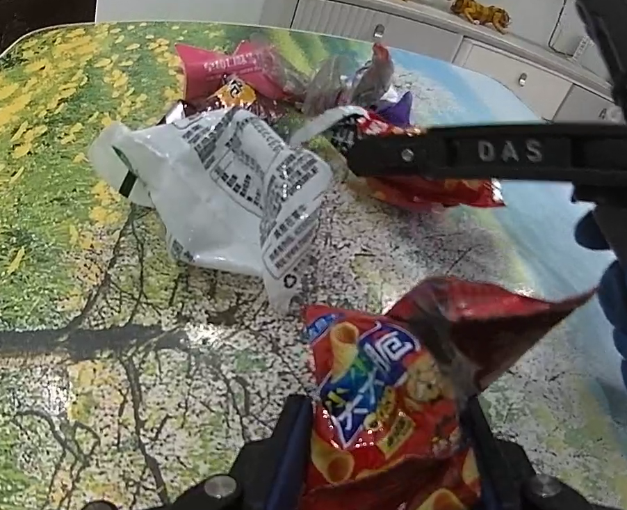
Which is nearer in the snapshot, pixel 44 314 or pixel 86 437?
pixel 86 437

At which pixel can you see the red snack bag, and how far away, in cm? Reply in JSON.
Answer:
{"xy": [390, 417], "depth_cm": 9.1}

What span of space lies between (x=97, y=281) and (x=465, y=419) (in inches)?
5.52

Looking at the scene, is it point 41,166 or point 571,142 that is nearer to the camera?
point 571,142

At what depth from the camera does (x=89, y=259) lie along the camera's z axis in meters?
0.161

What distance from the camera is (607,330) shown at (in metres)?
0.194

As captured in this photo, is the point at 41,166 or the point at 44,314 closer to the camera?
the point at 44,314

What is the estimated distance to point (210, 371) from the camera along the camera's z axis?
13.8 cm

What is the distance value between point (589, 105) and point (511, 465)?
6.666ft

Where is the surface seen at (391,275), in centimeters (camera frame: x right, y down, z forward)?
(3.5, 0.9, 18.8)

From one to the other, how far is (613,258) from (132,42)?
17.38 inches

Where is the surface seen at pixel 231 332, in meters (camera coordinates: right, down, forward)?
(-0.030, 0.027, 0.151)

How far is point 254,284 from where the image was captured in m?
0.169

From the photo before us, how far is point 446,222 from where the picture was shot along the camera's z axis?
0.227 meters

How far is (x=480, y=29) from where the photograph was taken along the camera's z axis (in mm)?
1291

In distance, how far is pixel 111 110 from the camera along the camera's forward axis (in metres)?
0.245

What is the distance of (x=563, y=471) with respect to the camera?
129 mm

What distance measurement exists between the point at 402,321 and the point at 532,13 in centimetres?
196.9
